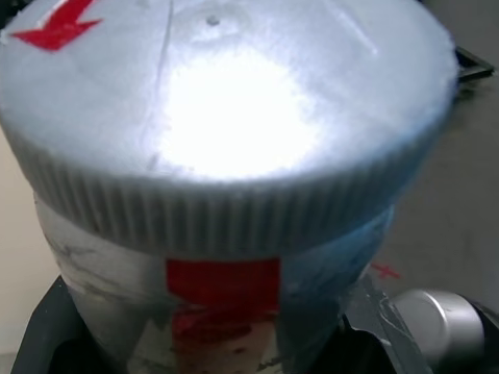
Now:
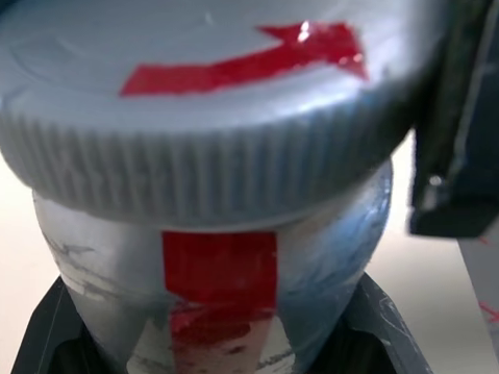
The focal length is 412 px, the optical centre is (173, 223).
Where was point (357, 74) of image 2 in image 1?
moved
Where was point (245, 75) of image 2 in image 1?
moved
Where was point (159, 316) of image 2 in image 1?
on the gripper
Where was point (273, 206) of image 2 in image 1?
moved
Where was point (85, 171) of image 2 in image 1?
moved
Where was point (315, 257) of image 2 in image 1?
moved
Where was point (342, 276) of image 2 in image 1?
on the gripper
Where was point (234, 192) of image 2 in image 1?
moved
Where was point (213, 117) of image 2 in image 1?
moved
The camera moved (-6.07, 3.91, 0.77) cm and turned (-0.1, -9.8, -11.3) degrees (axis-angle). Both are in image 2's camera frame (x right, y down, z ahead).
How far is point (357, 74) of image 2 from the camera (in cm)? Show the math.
In image 1: it moved, so can't triangulate
Estimated depth ≈ 4.5 cm
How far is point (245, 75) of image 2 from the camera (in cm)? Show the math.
In image 1: it moved, so can't triangulate
Estimated depth ≈ 4.6 cm
